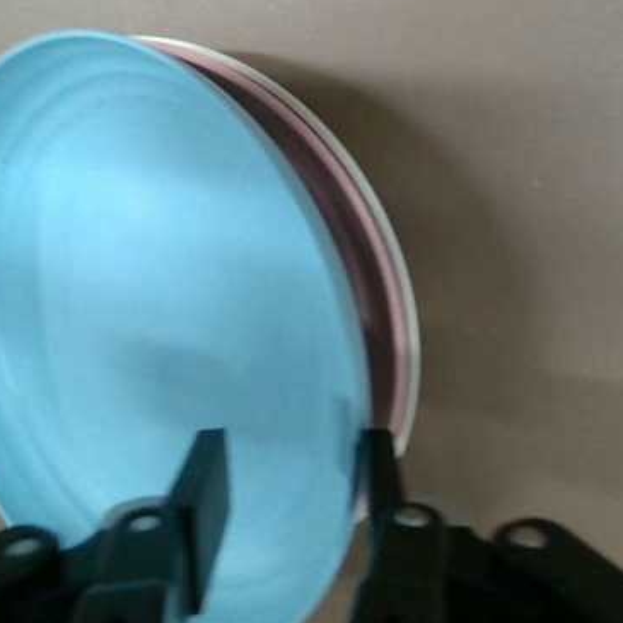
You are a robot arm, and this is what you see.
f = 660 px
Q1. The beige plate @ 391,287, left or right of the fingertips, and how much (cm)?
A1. right 2.6 cm

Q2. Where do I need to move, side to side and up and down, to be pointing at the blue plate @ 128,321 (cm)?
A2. left 5.8 cm and up 1.9 cm

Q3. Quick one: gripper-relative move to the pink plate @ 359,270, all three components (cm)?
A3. right 1.7 cm, up 4.3 cm and forward 2.7 cm

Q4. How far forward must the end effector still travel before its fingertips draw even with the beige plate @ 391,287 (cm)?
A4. 2.6 cm

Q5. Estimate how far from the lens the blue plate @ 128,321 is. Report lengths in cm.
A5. 22.0 cm

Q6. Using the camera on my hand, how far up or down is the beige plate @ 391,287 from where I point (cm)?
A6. up 3.8 cm

